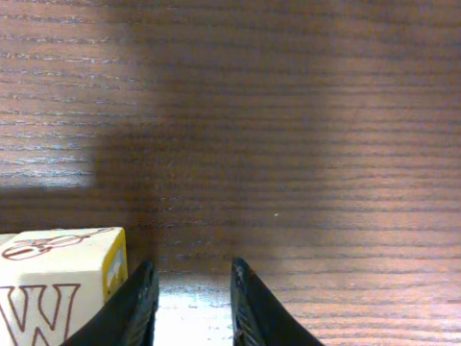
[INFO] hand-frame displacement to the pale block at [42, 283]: left: 3.2 cm / up: 1.9 cm / back: 1.8 cm
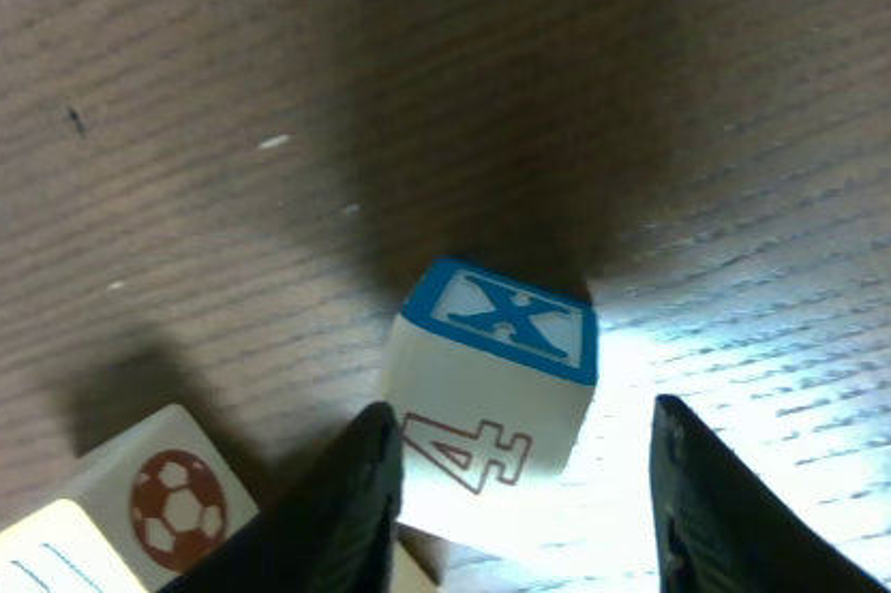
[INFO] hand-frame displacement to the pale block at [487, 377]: left: 0.3 cm / up: 1.0 cm / forward: 0.4 cm
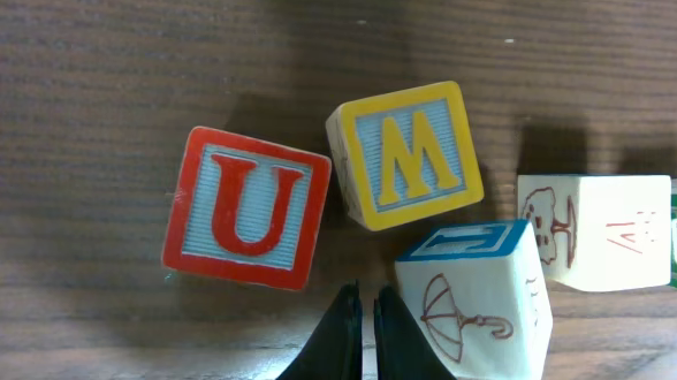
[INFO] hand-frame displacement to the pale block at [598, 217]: right: 6.2 cm / up: 1.8 cm / forward: 1.3 cm
